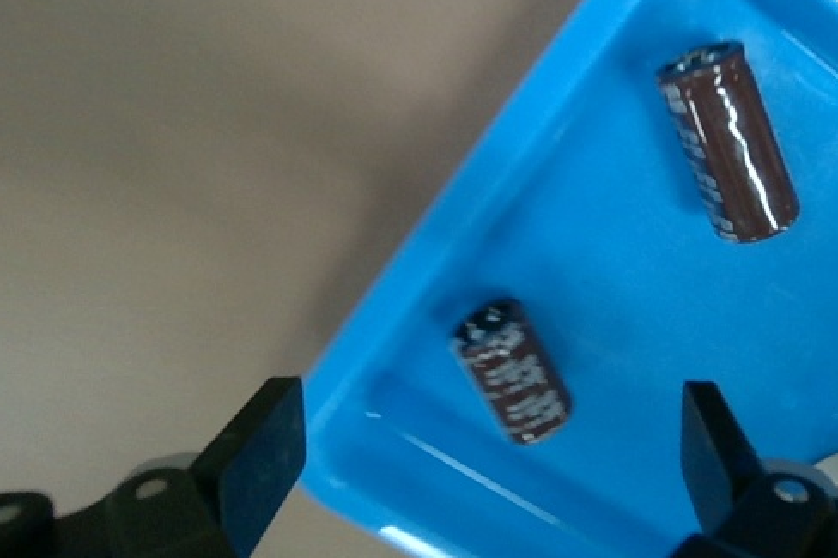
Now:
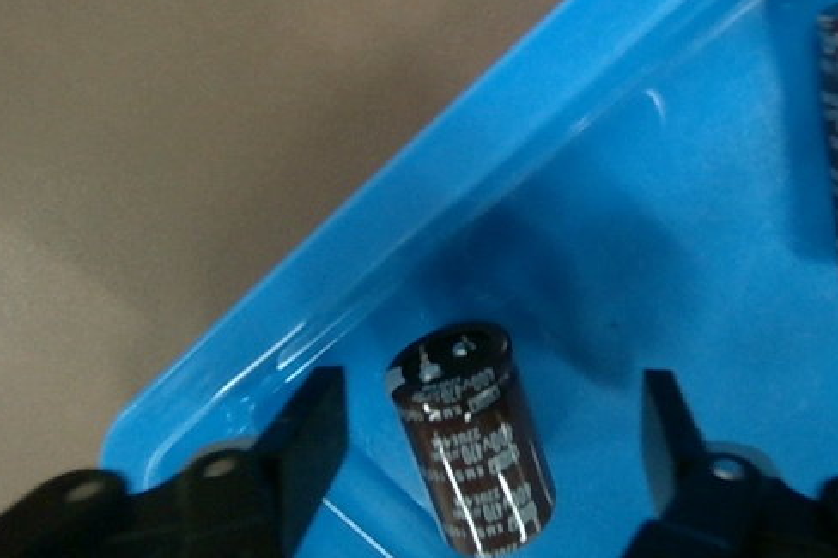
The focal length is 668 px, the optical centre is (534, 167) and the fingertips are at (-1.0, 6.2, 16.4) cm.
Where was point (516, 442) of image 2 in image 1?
[540, 364]
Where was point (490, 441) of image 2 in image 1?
[523, 366]
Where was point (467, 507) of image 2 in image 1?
[516, 411]
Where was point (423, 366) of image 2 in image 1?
[471, 331]
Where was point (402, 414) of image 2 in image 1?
[464, 361]
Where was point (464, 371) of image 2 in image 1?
[498, 328]
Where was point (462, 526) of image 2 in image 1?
[515, 424]
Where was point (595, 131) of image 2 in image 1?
[546, 163]
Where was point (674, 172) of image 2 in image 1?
[599, 180]
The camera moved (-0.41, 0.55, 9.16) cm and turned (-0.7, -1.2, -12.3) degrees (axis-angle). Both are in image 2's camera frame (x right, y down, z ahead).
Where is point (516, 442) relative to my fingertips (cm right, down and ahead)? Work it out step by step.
Match in image 1: (540, 364)
Lens distortion: small
Without the rotation = (540, 364) rotated by (0.7, 1.2, 12.3) degrees = (513, 353)
Disparity in y = 353 - 442 = -89 px
Pixels from centre = 353 - 167 = 186 px
Depth = (focal length * move down - pixels from centre * move ahead) / disparity = (668 * 0.55 - 186 * 9.16) / (-89) = (367.4 - 1703.76) / (-89) = -1336.36 / (-89) = 15.0 cm
Right of the camera = (x - centre x) * depth / focal length = (516 - 534) * 15.0 / 668 = -0.4 cm
Down from the camera = (y - centre y) * depth / focal length = (442 - 167) * 15.0 / 668 = 6.2 cm
From the fingertips = (right, down, depth) - fingertips = (-0.4, 6.2, 15.0) - (-1.0, 6.2, 16.4) = (0.6, 0.0, -1.4) cm
Is that point where the fingertips would close? yes
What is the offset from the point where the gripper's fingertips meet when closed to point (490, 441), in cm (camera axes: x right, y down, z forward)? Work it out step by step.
Match in image 1: (523, 366)
Lens distortion: small
Without the rotation = (523, 366) rotated by (0.7, 1.2, 12.3) degrees = (496, 352)
Disparity in y = 352 - 441 = -89 px
Pixels from centre = 352 - 167 = 185 px
Depth = (focal length * move down - pixels from centre * move ahead) / disparity = (668 * 0.55 - 185 * 9.16) / (-89) = (367.4 - 1694.6) / (-89) = -1327.2 / (-89) = 14.9 cm
Right of the camera = (x - centre x) * depth / focal length = (490 - 534) * 14.9 / 668 = -1.0 cm
Down from the camera = (y - centre y) * depth / focal length = (441 - 167) * 14.9 / 668 = 6.1 cm
From the fingertips = (right, down, depth) - fingertips = (-1.0, 6.1, 14.9) - (-1.0, 6.2, 16.4) = (0.0, -0.1, -1.5) cm
Is that point where the fingertips would close? yes
